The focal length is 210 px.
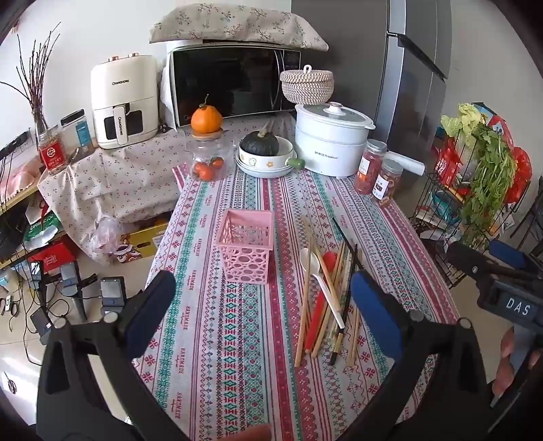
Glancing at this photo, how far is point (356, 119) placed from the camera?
49.6cm

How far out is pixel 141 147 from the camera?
0.561 m

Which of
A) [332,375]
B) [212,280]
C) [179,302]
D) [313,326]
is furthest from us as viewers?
[212,280]

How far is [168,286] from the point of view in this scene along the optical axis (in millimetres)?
91

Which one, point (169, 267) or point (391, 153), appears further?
point (391, 153)

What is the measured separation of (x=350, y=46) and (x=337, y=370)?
0.951 metres

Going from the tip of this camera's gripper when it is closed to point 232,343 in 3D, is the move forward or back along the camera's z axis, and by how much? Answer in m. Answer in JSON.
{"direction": "forward", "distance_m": 0.120}

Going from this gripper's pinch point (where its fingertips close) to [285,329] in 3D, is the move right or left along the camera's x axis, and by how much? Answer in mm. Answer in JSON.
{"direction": "right", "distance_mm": 34}

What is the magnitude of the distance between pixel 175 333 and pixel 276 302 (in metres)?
0.164

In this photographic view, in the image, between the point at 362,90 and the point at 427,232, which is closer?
the point at 427,232

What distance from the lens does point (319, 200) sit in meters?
0.503

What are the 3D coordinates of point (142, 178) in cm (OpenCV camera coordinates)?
(-39.0, -11.5, 59.3)

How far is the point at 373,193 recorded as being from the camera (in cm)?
49.7

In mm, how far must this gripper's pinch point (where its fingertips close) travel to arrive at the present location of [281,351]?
195

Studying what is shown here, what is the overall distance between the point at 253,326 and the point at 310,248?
0.173 m

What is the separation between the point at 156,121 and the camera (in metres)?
0.580

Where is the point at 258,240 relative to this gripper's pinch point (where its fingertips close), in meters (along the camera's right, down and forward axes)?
(-0.006, 0.011, 0.221)

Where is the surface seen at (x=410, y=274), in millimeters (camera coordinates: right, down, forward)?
(298, 124, 330)

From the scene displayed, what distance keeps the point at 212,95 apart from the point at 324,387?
728 mm

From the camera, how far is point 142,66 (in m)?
0.426

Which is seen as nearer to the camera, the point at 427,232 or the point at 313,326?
the point at 313,326

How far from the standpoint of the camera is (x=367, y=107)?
63.4cm

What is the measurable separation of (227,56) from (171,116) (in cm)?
26.0

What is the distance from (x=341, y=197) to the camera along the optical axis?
1.704 ft

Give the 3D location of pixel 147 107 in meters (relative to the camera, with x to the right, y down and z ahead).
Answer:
(-0.359, -0.330, 0.519)

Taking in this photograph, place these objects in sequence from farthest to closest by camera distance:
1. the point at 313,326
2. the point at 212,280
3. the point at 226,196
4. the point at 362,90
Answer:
the point at 362,90 → the point at 226,196 → the point at 212,280 → the point at 313,326

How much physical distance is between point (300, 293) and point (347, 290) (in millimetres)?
81
